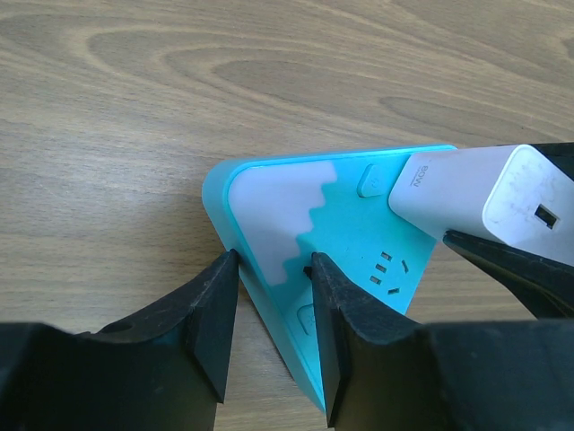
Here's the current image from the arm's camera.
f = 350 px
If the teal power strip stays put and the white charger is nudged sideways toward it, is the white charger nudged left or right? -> Left
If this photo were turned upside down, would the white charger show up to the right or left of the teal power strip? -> Left
